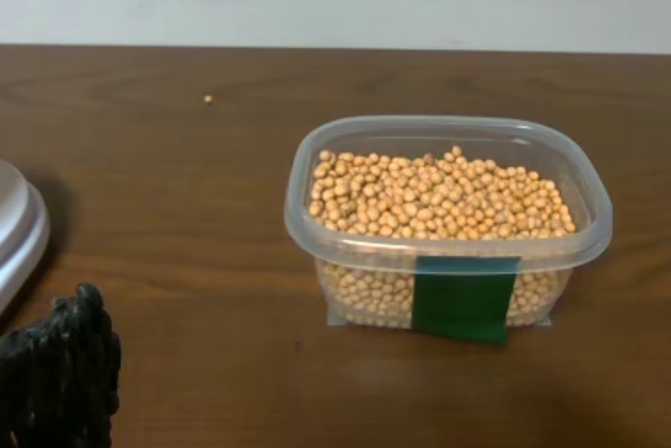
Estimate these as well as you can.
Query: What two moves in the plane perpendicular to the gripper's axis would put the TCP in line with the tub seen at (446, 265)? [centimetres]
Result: right by 2 cm, down by 8 cm
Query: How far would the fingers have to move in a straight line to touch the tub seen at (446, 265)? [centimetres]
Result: 16 cm
